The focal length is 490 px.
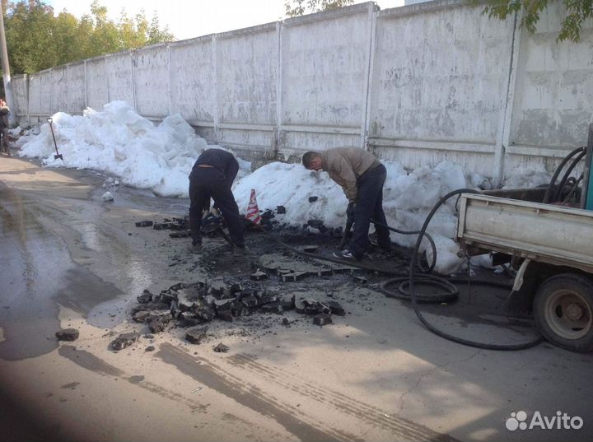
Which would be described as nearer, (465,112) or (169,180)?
(465,112)

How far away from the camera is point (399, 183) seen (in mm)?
8367

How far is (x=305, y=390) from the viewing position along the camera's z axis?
3.64 metres

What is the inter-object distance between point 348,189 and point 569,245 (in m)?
3.26

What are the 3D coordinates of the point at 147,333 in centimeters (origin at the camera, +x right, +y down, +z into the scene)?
(-137, 104, 454)

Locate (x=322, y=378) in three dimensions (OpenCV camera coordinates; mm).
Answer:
(201, 1220, 3814)

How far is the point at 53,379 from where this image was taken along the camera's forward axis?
3.74 m

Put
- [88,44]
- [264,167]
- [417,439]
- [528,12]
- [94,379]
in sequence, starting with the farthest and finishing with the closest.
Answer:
[88,44] → [264,167] → [528,12] → [94,379] → [417,439]

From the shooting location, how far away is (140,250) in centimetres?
740

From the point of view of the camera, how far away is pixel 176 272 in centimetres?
639

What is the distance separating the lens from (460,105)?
8.45 metres

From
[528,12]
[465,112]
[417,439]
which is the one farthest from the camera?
[465,112]

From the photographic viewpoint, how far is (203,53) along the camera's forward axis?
15.3 meters

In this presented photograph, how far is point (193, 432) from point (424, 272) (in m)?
4.21

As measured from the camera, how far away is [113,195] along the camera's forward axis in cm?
1205

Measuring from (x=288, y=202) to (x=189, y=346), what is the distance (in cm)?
550

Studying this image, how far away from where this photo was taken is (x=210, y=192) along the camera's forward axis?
718 cm

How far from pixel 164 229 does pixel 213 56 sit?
8.01 metres

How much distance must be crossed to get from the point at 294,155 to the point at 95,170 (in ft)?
24.7

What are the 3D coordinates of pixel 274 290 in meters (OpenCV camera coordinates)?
(-0.26, 0.82, 5.80)

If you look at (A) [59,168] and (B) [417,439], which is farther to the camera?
(A) [59,168]

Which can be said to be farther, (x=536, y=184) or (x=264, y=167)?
(x=264, y=167)

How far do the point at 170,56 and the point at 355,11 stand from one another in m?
8.82
